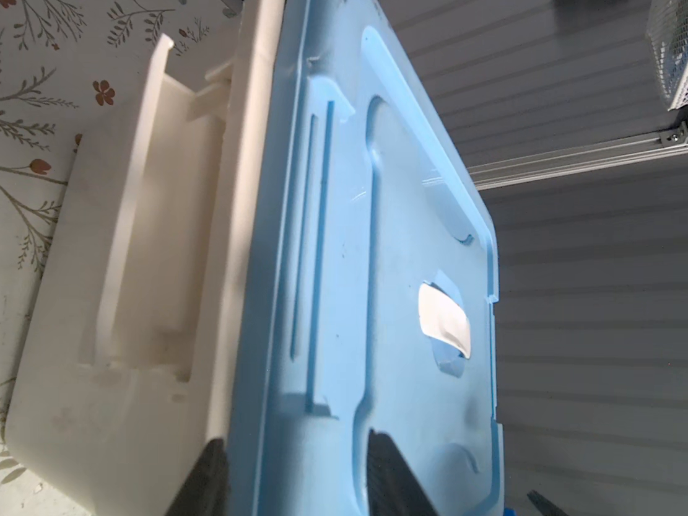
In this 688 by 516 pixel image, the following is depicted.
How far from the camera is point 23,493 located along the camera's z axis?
20.8 cm

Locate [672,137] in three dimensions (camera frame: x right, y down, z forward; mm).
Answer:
(539, -191, 747)

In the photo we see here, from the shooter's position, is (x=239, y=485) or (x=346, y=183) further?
(x=346, y=183)

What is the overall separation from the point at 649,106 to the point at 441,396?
2.198 feet

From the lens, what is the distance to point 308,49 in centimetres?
14.4

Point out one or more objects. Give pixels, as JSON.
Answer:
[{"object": "white side latch", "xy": [145, 183]}]

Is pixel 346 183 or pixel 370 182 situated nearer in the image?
pixel 346 183

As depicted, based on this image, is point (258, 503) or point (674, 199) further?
point (674, 199)

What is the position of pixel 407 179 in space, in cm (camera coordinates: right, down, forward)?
(3.2, -4.0, 22.4)

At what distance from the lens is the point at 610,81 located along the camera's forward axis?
2.020 ft

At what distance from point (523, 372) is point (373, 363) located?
29.72 inches

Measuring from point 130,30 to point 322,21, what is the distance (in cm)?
21.1

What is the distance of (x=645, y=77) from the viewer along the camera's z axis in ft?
2.002

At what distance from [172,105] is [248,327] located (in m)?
0.079

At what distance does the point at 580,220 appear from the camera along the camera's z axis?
32.34 inches

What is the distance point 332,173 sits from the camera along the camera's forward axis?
0.147 metres

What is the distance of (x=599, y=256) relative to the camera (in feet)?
2.628

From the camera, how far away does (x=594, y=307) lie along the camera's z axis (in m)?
0.796
